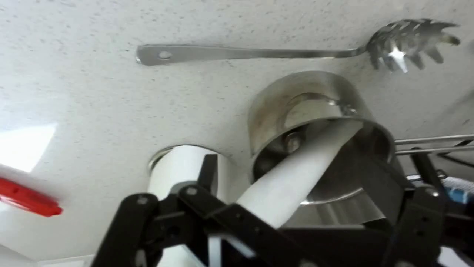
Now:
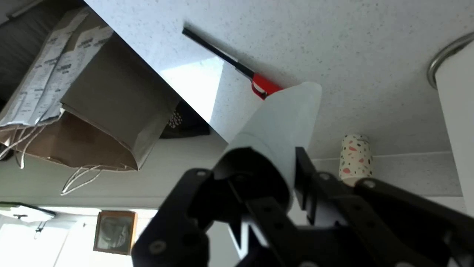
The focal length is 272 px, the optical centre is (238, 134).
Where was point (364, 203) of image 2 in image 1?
on the gripper
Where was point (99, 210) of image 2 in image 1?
out of view
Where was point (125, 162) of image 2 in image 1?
out of view
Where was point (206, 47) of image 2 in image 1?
out of view
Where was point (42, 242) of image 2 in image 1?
out of view
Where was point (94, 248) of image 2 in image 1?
out of view
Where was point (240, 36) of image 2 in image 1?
out of view
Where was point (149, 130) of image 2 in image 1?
out of view
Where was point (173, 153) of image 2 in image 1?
out of view
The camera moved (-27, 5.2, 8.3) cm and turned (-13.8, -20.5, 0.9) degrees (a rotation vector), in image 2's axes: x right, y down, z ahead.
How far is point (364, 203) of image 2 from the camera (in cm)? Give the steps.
In image 1: it moves with the camera, so can't triangulate
Depth ≈ 9.9 cm
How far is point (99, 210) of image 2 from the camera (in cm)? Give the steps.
In image 1: out of view, so can't triangulate
Depth ≈ 101.9 cm
